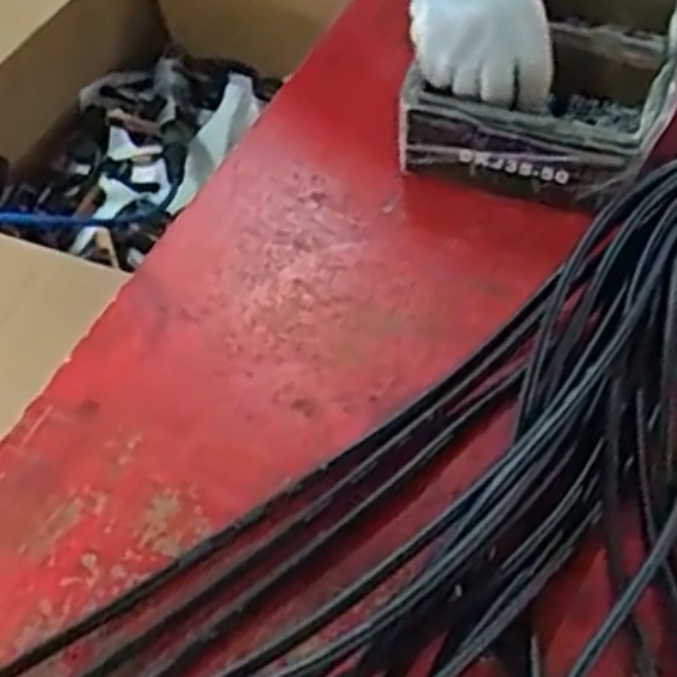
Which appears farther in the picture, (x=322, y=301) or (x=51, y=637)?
(x=322, y=301)

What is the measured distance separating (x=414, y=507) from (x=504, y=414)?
9.0 cm

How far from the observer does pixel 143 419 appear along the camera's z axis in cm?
66.3

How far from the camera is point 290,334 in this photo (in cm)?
70.9

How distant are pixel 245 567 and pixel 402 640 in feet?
0.335

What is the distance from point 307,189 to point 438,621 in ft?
1.231

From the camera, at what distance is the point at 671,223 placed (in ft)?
2.450

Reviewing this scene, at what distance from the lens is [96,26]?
1204 millimetres

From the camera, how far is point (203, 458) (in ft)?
2.111

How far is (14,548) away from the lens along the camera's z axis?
60.2 cm

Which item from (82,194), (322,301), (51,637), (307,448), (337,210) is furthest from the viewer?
(82,194)

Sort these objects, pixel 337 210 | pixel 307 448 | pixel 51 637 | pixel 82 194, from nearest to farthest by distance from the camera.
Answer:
pixel 51 637 < pixel 307 448 < pixel 337 210 < pixel 82 194

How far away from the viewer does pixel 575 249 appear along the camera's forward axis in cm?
75.2

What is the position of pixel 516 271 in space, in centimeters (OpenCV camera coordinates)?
(12.6, -4.8, 74.8)

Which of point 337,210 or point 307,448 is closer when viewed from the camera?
point 307,448

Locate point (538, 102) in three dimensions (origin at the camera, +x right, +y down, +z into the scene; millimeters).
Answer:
(155, -183, 818)

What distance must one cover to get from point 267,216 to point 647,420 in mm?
313

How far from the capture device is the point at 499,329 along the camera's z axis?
0.712 meters

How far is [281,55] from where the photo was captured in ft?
4.066

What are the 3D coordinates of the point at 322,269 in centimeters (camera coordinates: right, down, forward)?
(-1.2, -4.9, 75.0)

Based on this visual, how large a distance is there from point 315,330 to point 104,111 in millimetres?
618

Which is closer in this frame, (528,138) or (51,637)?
(51,637)

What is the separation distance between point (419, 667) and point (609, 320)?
27.5 cm
